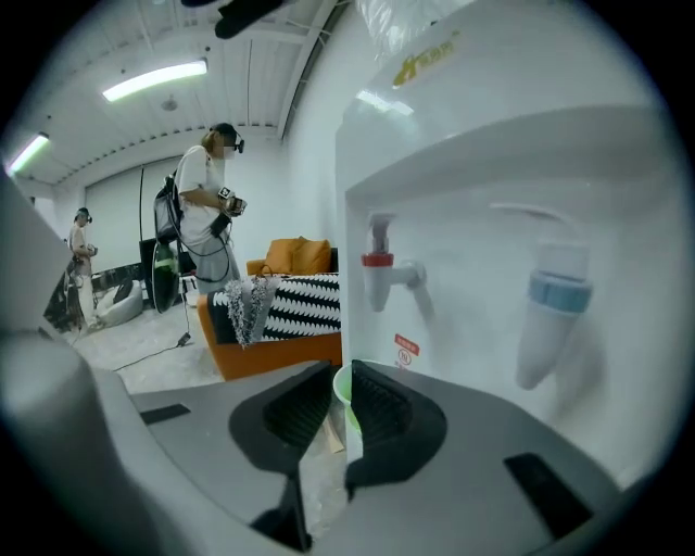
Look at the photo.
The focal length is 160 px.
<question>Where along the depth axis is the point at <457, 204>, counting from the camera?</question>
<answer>Approx. 9.8 centimeters</answer>
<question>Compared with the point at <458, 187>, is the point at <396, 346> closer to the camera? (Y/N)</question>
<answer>N</answer>
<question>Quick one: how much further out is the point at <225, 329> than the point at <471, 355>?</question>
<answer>Approx. 35.3 centimeters</answer>
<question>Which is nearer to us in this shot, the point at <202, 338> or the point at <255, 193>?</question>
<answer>The point at <202, 338></answer>
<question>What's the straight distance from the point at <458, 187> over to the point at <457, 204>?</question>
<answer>Approx. 1.2 centimeters</answer>
